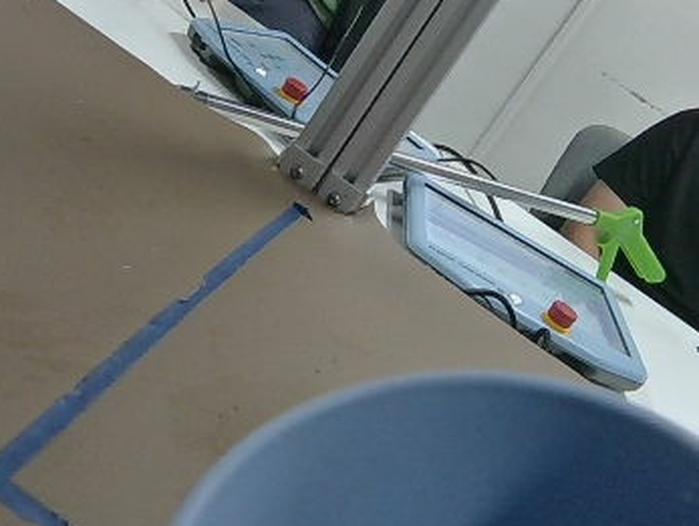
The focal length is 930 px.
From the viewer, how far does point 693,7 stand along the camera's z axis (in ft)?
7.726

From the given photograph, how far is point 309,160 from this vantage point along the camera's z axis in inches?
25.67

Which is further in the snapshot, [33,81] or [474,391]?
[33,81]

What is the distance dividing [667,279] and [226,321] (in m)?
1.212

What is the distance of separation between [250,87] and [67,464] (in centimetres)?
74.8

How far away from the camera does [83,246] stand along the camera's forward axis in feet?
1.495

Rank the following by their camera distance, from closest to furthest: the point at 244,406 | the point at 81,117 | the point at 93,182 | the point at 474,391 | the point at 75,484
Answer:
1. the point at 474,391
2. the point at 75,484
3. the point at 244,406
4. the point at 93,182
5. the point at 81,117

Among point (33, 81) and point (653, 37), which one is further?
point (653, 37)

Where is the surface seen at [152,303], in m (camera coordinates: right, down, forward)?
(-0.094, 0.019, 0.451)

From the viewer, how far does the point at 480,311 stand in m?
0.673

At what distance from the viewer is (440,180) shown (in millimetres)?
1075

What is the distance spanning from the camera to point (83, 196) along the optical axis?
49.3 cm

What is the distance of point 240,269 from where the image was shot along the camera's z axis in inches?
20.66

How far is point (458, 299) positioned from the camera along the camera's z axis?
66.8 centimetres

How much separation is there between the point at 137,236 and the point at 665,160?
124.4 centimetres

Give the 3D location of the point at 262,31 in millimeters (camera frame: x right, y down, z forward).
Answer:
(-114, -305, 1208)

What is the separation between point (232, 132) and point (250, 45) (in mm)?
502

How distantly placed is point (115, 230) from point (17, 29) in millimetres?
211

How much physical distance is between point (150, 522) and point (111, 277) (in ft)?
0.467

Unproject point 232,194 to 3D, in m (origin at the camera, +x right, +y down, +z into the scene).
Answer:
(-0.074, -0.044, 0.595)

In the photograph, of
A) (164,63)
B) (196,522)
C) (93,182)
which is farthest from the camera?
(164,63)

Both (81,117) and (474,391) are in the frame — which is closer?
(474,391)

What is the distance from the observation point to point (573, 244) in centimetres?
132.8
